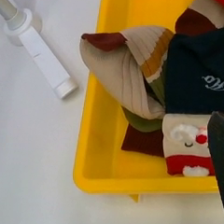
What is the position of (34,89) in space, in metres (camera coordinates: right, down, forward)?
(-0.111, -0.031, 0.517)

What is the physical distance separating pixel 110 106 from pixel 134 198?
0.11 m

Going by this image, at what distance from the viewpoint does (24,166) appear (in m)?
0.46

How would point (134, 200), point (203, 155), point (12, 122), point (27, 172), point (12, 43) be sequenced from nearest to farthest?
point (203, 155) → point (134, 200) → point (27, 172) → point (12, 122) → point (12, 43)

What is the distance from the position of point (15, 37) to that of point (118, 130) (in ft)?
0.81

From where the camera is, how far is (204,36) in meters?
0.39

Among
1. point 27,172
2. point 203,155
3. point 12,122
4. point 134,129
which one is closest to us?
point 203,155

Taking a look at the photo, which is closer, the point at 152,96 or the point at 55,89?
the point at 152,96

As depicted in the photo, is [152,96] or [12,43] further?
[12,43]

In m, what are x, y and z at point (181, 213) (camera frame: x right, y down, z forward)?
(0.067, 0.096, 0.362)

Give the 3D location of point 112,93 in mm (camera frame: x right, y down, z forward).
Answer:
(0, -19, 375)

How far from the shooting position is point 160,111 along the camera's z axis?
14.91 inches

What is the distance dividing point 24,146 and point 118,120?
13.0cm

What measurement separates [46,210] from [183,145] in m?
0.17

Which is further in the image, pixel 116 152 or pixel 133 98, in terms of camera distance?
pixel 116 152

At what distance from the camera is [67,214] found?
0.41 m

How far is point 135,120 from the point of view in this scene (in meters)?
0.41

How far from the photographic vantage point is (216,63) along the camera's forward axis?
380 mm

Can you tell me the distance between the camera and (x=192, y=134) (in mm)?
365

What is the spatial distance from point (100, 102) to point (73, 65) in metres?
0.13

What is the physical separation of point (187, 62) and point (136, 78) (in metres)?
0.06

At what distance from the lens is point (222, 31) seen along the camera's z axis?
1.301ft

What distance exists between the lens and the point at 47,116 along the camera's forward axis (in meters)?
0.48
